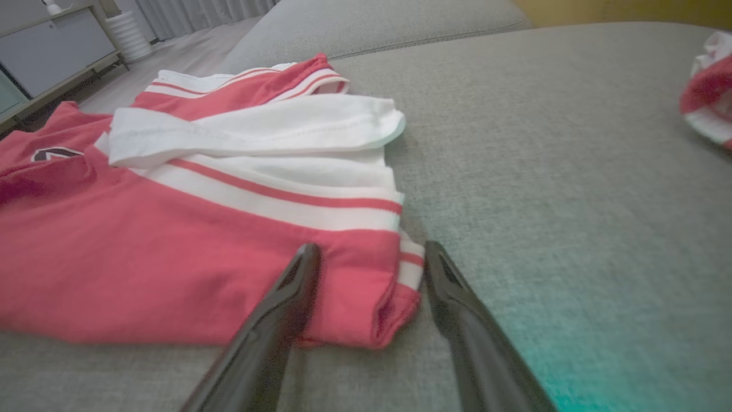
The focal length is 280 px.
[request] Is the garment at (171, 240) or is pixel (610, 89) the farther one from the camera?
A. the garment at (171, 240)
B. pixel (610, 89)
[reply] B. pixel (610, 89)
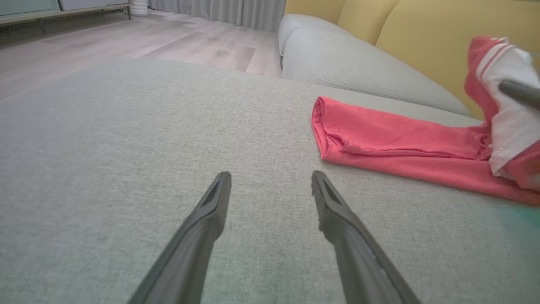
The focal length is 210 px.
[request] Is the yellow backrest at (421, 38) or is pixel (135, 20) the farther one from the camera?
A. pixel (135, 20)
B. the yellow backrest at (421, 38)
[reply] A. pixel (135, 20)
